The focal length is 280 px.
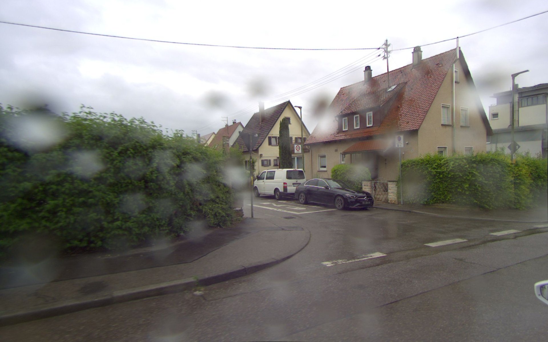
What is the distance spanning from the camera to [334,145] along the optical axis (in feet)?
72.6

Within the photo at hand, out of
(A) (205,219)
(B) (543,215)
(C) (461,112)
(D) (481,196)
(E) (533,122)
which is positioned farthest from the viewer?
(E) (533,122)

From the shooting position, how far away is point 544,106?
150 ft

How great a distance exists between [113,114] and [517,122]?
6126cm

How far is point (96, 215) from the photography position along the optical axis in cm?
466

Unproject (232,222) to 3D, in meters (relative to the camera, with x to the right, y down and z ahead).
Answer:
(-1.34, 1.45, 8.63)

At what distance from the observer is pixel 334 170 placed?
1808 cm

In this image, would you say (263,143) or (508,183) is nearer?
(508,183)

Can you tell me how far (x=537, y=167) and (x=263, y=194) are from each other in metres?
15.9

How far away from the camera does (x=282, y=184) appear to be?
17622 mm

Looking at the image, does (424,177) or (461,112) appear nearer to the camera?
(424,177)

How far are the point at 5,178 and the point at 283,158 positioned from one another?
2047 centimetres

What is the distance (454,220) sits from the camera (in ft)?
41.1

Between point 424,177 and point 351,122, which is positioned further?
point 351,122

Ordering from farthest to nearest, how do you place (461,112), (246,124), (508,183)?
1. (246,124)
2. (461,112)
3. (508,183)

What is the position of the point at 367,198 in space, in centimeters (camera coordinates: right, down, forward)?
(428, 112, 1312)

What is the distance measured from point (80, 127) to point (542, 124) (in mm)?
55066

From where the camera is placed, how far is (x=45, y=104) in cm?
419

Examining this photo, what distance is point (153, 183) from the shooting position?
516 cm

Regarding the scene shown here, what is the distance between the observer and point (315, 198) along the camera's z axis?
47.5ft

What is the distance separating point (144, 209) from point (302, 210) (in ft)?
26.5

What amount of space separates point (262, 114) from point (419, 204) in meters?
27.0

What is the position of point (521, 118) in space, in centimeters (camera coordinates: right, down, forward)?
(4093, -880, 4694)
